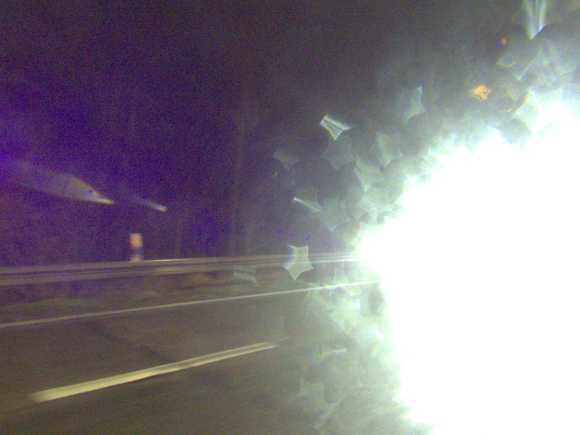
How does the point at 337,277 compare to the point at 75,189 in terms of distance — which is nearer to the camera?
the point at 337,277

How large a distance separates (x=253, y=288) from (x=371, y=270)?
5109 millimetres

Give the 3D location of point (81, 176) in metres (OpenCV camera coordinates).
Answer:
(-7.75, -1.47, 16.57)

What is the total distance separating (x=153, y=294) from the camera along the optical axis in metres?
8.79

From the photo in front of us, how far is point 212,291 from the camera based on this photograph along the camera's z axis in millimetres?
9545

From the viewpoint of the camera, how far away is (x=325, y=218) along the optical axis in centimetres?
2010

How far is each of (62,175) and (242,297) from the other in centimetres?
1006

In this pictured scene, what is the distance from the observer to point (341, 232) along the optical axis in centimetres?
2095

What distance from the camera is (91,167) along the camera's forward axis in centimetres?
1668

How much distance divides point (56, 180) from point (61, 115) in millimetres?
2235

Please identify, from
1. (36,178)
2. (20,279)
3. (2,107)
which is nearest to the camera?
(20,279)

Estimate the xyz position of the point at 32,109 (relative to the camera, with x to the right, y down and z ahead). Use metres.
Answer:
(-9.43, -3.80, 16.17)

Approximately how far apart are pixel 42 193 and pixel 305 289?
10.5 m

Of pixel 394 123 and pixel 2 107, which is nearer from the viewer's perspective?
pixel 2 107

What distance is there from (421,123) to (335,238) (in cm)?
790

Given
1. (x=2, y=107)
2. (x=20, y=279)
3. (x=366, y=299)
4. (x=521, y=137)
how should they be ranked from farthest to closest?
(x=521, y=137) > (x=2, y=107) > (x=366, y=299) > (x=20, y=279)

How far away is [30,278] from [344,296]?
6.13 metres

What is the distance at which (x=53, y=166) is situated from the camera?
51.9 feet

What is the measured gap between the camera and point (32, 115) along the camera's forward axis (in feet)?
52.0

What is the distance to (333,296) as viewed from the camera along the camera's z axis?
32.8 ft

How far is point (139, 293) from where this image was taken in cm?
870

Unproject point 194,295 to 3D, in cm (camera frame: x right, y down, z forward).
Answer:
(-189, 151, 907)

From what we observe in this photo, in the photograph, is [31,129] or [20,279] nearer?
[20,279]
